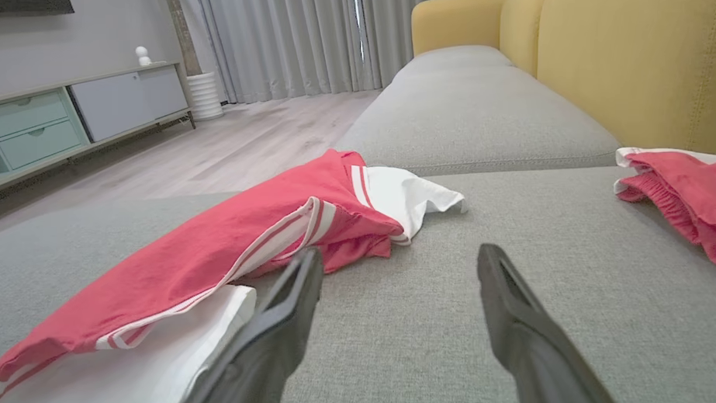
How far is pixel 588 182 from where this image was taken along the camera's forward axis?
0.401m

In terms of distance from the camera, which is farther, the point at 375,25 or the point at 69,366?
the point at 375,25

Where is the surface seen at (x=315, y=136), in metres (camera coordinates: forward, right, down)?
(2.360, -0.251, -0.387)

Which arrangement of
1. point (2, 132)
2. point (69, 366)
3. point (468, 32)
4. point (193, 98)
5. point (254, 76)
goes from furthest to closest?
point (254, 76) > point (193, 98) > point (468, 32) > point (2, 132) > point (69, 366)

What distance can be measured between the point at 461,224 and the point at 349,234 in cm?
10.8

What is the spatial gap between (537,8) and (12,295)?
1703 mm

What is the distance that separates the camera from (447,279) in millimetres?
271

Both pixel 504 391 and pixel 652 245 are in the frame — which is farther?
pixel 652 245

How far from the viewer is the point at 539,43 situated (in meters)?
1.433

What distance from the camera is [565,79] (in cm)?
106.3

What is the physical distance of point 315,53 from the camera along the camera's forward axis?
3.716 m

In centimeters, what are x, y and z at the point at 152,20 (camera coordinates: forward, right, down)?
(319.5, -159.3, -140.4)

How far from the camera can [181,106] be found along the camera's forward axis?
2.958 m

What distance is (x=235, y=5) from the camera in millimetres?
3697

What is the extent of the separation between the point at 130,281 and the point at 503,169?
1.797ft

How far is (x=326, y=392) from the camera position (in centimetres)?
20.9

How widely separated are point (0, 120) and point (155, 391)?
224.1 cm

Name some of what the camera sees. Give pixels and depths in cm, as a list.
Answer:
- garment (208,250): 29.1 cm
